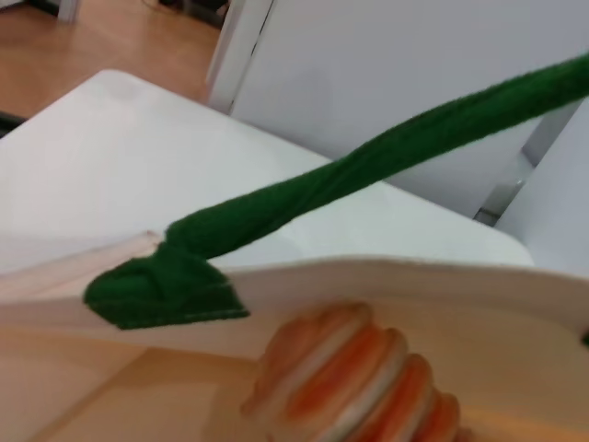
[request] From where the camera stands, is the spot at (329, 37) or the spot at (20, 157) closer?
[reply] The spot at (20, 157)
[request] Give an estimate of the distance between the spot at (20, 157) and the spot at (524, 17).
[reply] About 563 mm
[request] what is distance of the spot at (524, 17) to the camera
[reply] About 661 mm
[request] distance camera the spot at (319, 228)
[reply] About 552 mm
